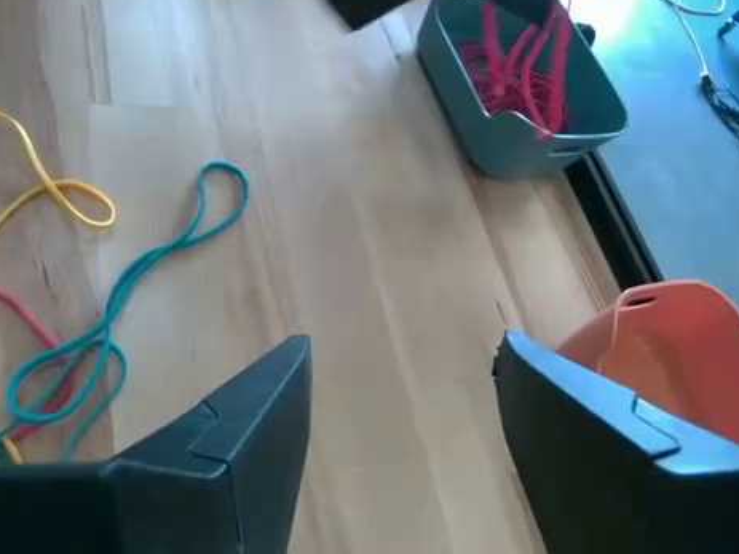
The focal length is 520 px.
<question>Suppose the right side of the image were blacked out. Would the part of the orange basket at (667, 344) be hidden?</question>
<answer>Yes.</answer>
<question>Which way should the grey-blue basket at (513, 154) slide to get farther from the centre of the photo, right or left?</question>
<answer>Right.</answer>
